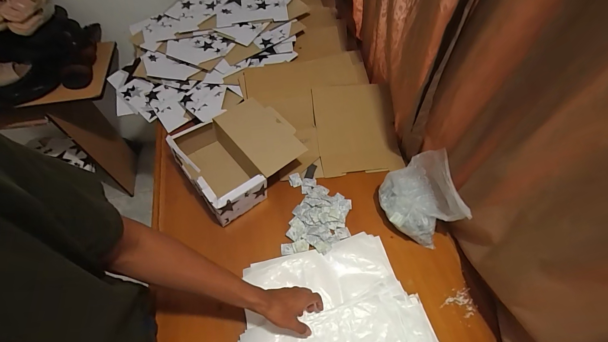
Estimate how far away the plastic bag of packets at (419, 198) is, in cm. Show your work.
Edge pixels: (386, 174), (433, 248)
True span ~ 22.5 cm
Span in pixels = sqrt((433 - 386)**2 + (248 - 174)**2) = 88 px
Focal length ~ 270 px
Depth = focal length * true span / span in pixels = 270 * 22.5 / 88 = 69.0 cm
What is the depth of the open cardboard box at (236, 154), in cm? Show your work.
Edge pixels: (193, 186), (286, 120)
True span ~ 34.0 cm
Span in pixels = sqrt((286 - 193)**2 + (186 - 120)**2) = 114 px
Depth = focal length * true span / span in pixels = 270 * 34.0 / 114 = 80.5 cm
